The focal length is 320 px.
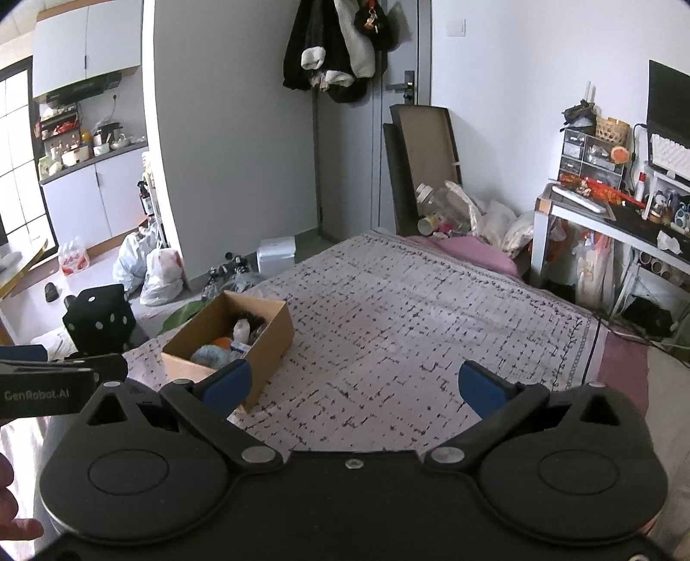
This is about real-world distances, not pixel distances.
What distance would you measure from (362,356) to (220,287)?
1070mm

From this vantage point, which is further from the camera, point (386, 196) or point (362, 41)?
point (386, 196)

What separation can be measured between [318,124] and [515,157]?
3.728 ft

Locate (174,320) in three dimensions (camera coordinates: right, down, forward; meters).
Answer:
(-0.835, 0.165, 1.331)

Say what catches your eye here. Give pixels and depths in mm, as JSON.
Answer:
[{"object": "cluttered white desk", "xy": [603, 215], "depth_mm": 571}]

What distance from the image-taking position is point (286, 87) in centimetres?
145.4

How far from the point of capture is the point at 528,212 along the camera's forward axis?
0.98m

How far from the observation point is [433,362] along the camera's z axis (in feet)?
1.75

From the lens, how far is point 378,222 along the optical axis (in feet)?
5.53

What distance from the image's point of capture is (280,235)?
1.86 meters

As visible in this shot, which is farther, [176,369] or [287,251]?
[287,251]

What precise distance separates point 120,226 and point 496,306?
2.62m

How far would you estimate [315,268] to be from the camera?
827 millimetres

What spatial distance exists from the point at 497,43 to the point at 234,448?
1.34 metres

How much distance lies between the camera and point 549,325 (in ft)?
1.97

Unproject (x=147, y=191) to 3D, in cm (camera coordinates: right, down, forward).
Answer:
(-112.7, -51.0, 143.9)

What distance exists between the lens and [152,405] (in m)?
0.07

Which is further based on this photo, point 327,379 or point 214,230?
point 214,230
